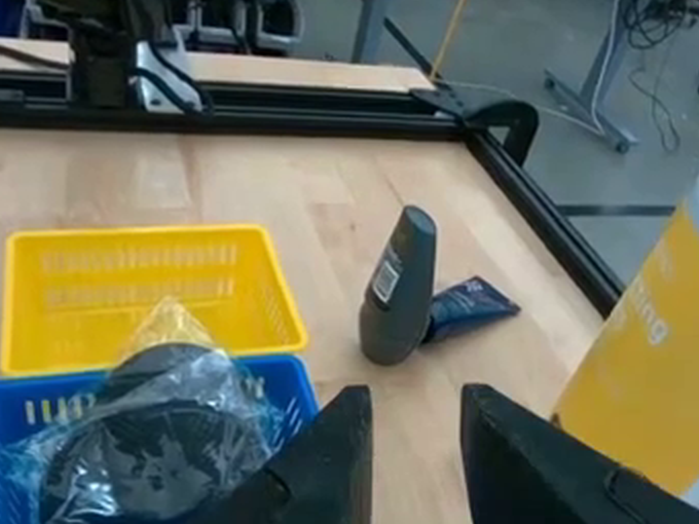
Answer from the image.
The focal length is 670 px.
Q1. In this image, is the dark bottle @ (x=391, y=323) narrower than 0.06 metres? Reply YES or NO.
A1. YES

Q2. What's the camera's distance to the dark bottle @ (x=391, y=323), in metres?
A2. about 0.412 metres

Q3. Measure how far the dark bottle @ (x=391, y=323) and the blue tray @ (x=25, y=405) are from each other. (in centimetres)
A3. about 20.8 centimetres

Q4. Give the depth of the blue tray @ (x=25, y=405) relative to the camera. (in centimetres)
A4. about 30.6 centimetres

